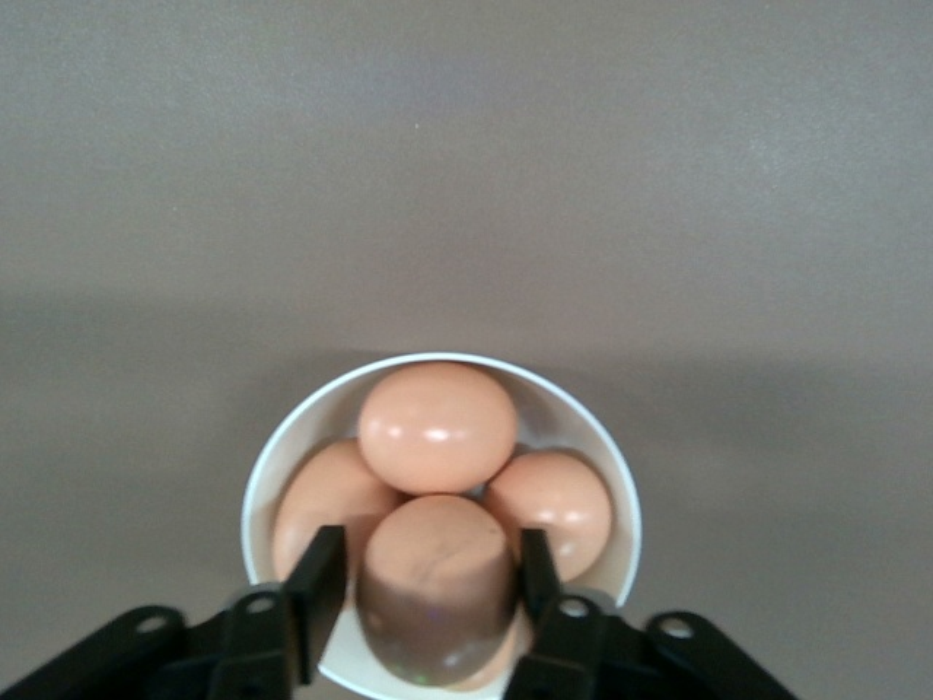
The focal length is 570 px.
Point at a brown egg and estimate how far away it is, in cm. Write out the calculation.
Position in the image: (435, 586)
Edges: (357, 589), (515, 589)
Size in the image = 515 − 357 = 158 px
Real size ≈ 4.0 cm
Distance = focal length × real size / size in the image = 570 × 4.0 / 158 = 14.4 cm
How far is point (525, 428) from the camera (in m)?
0.194
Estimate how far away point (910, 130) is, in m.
0.185
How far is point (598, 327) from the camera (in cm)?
19.7
